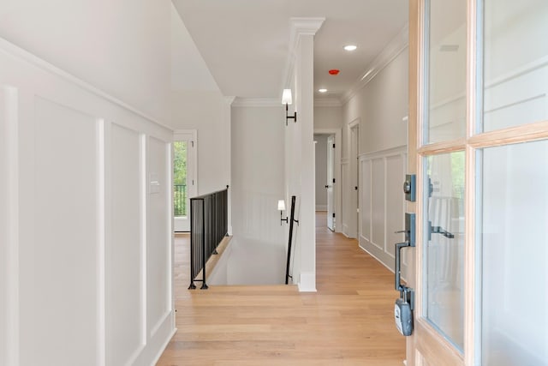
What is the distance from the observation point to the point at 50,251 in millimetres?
1039

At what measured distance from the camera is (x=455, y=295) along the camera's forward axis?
92 centimetres

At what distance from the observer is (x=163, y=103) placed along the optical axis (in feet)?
7.27

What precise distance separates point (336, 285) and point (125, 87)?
2.70m

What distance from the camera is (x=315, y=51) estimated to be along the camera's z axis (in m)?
4.11

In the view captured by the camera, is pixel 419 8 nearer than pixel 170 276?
Yes

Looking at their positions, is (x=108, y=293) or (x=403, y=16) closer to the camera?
(x=108, y=293)

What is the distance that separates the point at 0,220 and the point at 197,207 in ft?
9.64

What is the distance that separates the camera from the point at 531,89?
2.37 feet

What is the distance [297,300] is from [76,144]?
7.62ft

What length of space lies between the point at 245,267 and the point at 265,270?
1.36 ft

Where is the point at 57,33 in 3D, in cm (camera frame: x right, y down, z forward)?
(-72, -50, 111)

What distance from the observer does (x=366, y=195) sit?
17.2 feet

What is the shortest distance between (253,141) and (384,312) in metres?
4.64

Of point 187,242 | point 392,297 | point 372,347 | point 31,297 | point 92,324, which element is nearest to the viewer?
point 31,297

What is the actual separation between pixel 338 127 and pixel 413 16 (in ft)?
19.0

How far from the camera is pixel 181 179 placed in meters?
6.76

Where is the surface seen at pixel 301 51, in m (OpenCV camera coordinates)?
(0.27, -1.26, 3.20)

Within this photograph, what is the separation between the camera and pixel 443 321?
0.97m

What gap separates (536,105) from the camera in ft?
2.29

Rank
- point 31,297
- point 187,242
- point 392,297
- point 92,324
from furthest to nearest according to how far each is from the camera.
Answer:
point 187,242
point 392,297
point 92,324
point 31,297

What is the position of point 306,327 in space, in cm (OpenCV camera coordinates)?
(24, 105, 244)

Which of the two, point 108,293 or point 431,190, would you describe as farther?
point 108,293
